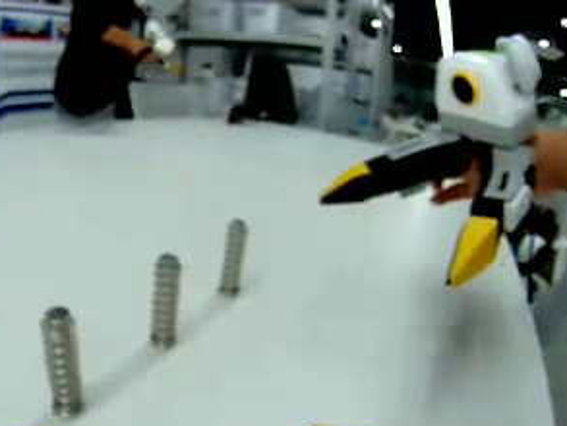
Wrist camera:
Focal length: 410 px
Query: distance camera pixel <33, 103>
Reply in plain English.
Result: Close to 80.0 inches.
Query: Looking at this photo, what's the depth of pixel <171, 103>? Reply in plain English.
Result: I'd say 60.6 inches.
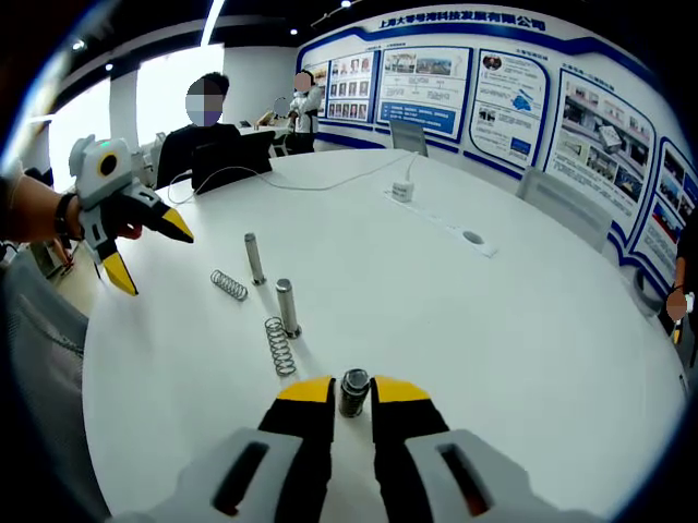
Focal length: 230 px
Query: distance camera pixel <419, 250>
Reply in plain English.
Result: Close to 12.2 inches.
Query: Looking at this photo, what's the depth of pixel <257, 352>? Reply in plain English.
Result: I'd say 6.7 inches.
